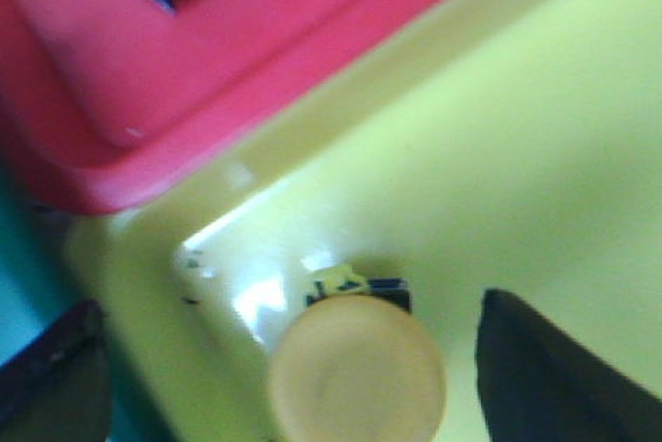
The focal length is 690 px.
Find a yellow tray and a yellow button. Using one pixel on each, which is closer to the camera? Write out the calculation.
Yellow tray: pixel (536, 142), depth ≈ 21.9 cm
Yellow button: pixel (355, 386), depth ≈ 14.9 cm
Compare the depths: 14.9 < 21.9
Answer: yellow button
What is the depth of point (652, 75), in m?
0.22
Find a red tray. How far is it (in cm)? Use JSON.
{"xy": [105, 93], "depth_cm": 24.2}
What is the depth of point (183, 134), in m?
0.21
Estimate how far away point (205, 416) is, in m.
0.20
